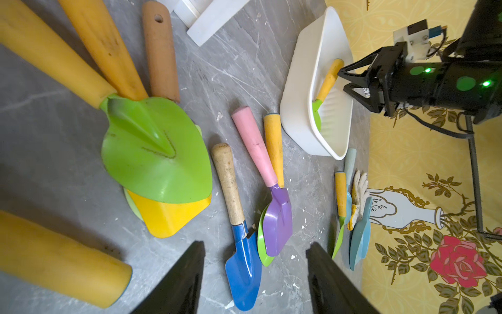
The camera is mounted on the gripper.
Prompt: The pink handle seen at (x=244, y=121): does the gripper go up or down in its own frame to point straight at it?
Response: Up

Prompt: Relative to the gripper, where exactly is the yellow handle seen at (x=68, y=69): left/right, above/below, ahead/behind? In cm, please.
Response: 10.6 centimetres to the left, 8.3 centimetres up, 4.8 centimetres forward

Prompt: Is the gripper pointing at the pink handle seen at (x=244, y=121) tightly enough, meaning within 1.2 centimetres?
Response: No

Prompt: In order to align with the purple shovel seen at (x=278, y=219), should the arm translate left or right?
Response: Right

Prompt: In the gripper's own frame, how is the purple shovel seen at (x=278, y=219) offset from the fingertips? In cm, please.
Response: 3.6 centimetres to the right, 9.4 centimetres down, 11.0 centimetres forward

